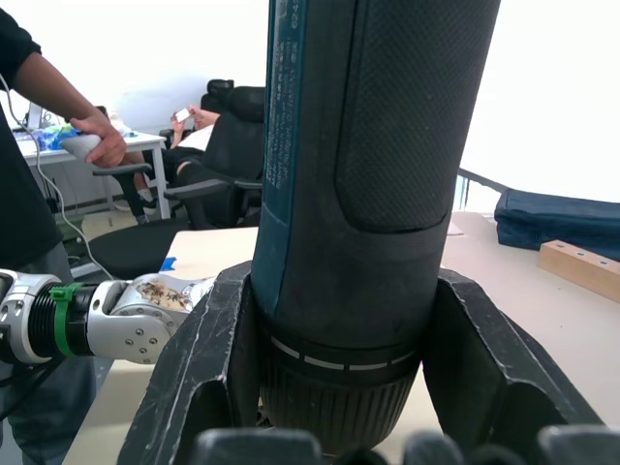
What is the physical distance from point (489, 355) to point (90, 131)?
2.803 feet

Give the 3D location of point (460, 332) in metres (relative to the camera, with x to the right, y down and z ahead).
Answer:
(0.027, 0.019, 0.068)

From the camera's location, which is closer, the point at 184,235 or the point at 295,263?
the point at 295,263

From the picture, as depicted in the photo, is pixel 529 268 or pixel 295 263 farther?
pixel 529 268

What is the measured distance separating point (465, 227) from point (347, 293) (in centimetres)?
65.0

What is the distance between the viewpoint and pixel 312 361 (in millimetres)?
72

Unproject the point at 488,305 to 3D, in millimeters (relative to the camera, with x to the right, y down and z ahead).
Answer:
(33, 14, 71)

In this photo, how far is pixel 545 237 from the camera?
1.824 ft

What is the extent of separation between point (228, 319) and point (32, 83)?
2.933ft

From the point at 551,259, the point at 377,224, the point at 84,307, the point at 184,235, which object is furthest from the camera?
the point at 184,235

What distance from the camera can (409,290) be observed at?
69mm

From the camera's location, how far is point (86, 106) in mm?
768

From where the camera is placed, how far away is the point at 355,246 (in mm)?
63

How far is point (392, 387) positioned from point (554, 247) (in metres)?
0.523

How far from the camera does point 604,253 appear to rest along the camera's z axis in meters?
0.527

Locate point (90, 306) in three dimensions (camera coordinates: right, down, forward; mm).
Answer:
(-163, 57, 279)

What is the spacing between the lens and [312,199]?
0.062 metres

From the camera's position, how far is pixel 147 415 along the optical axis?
0.054m

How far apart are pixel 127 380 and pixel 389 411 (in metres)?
0.316

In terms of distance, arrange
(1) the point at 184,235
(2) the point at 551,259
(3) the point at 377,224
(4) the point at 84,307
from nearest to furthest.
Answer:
1. (3) the point at 377,224
2. (4) the point at 84,307
3. (2) the point at 551,259
4. (1) the point at 184,235

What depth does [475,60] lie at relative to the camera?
0.191 feet

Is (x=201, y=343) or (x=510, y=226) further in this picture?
(x=510, y=226)

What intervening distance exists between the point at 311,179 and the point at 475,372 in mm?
42
